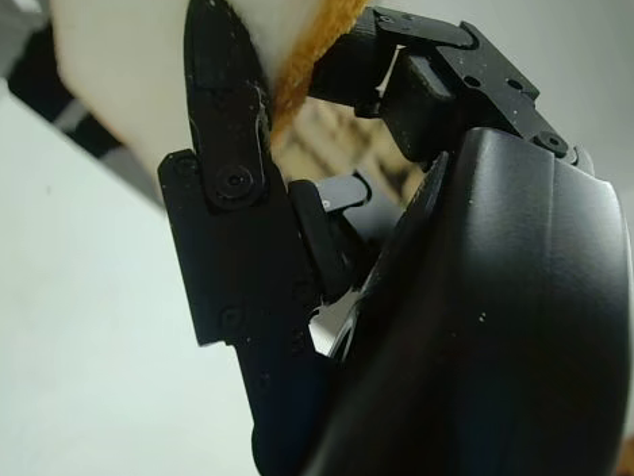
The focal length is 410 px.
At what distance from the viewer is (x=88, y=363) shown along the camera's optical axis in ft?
1.198

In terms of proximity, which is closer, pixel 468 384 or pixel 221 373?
pixel 468 384

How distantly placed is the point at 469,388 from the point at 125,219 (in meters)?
0.499

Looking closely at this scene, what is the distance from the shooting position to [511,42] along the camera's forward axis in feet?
9.755

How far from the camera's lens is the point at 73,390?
1.126ft

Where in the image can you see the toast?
(168, 26)

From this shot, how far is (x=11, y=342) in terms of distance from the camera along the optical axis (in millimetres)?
328

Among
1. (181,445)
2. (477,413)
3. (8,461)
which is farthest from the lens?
(181,445)

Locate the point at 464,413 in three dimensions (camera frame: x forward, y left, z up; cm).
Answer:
(5.1, -1.8, -2.2)

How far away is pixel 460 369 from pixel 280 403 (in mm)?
32

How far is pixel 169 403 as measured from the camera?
399 millimetres

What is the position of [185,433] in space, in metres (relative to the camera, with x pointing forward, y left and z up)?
(0.394, 0.121, -0.181)

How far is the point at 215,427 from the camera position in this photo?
420mm

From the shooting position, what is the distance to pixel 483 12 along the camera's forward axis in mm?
2890

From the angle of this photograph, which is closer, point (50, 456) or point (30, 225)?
point (50, 456)

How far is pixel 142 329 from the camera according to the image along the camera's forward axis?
1.391ft

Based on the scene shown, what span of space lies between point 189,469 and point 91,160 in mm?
357

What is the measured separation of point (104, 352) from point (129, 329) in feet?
0.116
